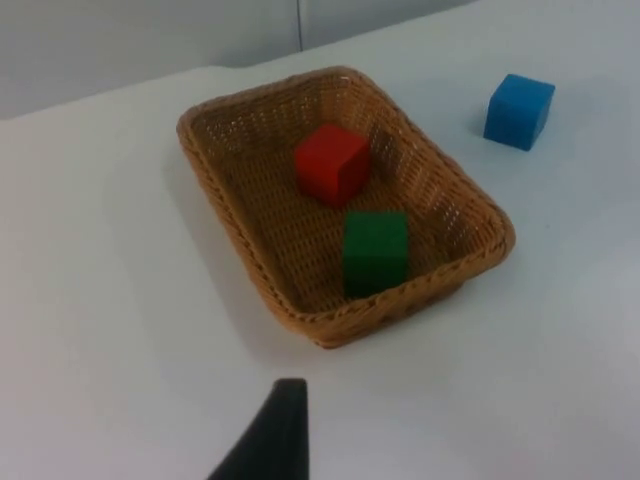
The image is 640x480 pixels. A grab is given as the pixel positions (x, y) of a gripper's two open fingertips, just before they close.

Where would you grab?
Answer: [[483, 107], [552, 128]]

